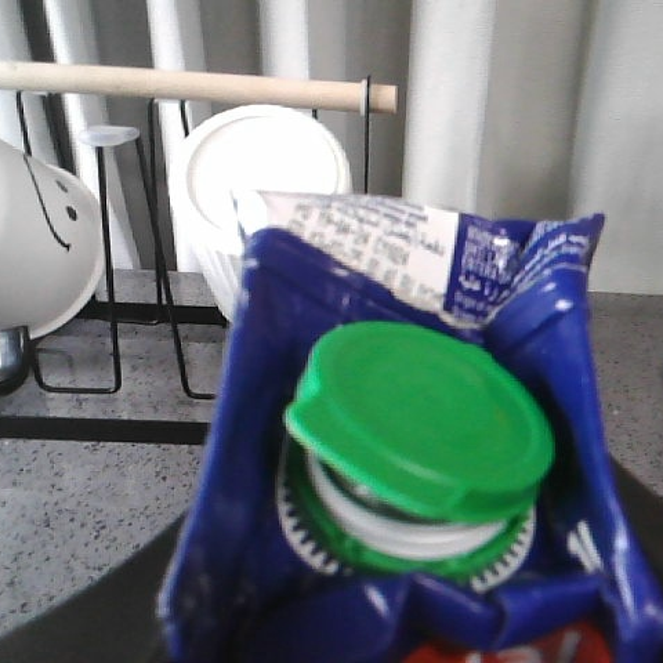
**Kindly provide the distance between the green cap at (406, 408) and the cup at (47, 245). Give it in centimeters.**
About 29.0 cm

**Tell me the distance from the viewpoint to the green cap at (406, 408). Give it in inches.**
About 2.9 in

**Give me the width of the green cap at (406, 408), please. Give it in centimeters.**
About 2.9 cm

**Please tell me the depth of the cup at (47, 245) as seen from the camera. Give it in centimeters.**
About 30.7 cm

